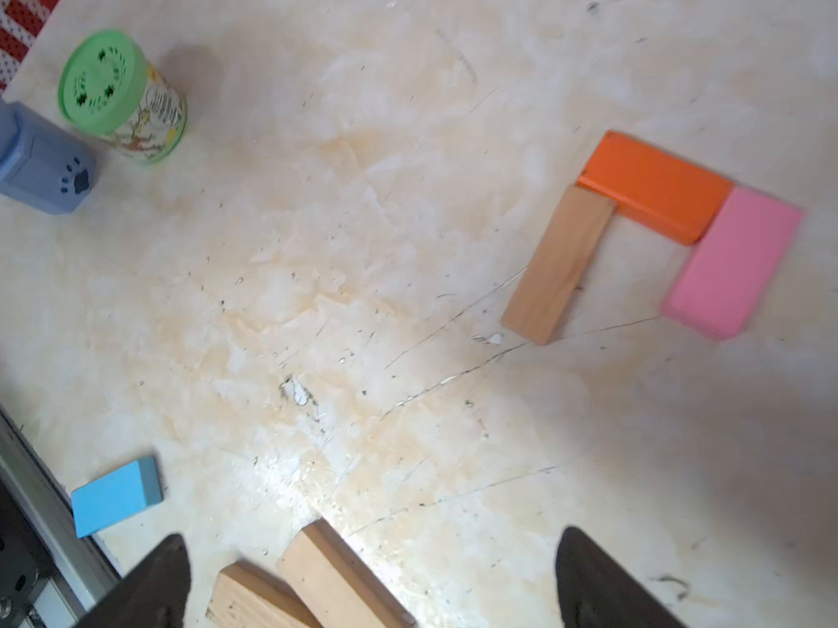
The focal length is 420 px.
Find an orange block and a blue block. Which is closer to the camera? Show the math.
Orange block: at (666, 194), depth ~ 20.0 cm
Blue block: at (125, 492), depth ~ 26.7 cm
Compare the depths: 20.0 < 26.7
Closer to the camera: orange block
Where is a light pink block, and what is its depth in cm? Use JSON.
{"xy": [732, 261], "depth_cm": 18.7}
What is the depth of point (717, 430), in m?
0.191
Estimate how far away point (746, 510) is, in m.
0.183
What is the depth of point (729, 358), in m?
0.194
